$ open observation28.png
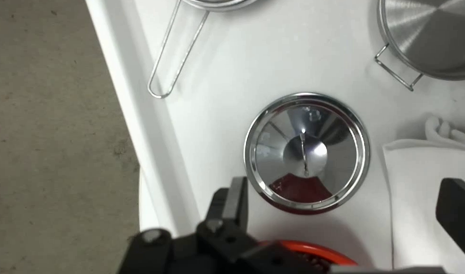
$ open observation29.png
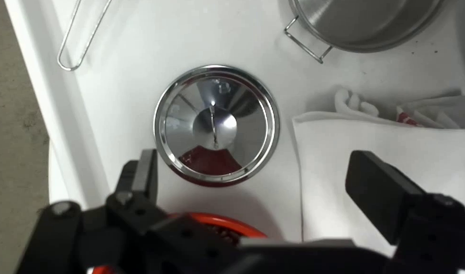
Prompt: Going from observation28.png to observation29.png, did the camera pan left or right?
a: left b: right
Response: b

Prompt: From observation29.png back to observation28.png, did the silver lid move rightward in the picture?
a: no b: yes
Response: b

